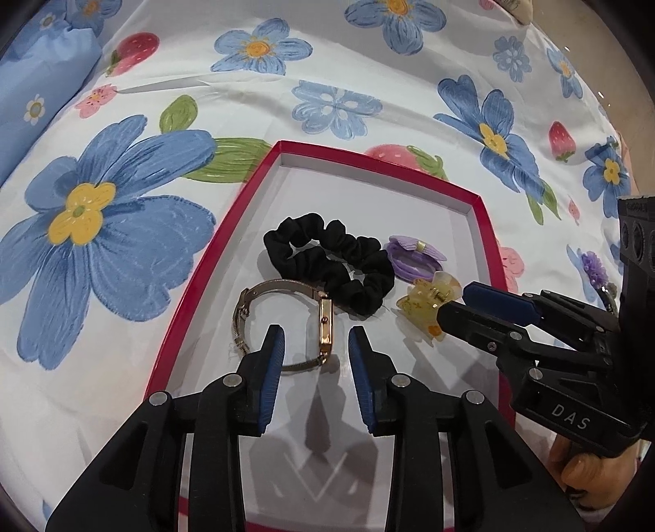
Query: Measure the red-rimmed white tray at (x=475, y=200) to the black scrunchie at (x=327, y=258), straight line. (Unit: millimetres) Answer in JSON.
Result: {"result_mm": 177}
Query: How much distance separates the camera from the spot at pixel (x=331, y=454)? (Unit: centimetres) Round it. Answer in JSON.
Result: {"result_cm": 11}
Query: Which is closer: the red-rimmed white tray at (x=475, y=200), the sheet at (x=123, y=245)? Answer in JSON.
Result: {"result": "sheet"}
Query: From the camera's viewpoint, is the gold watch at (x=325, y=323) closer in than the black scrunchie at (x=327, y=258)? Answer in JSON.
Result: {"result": true}
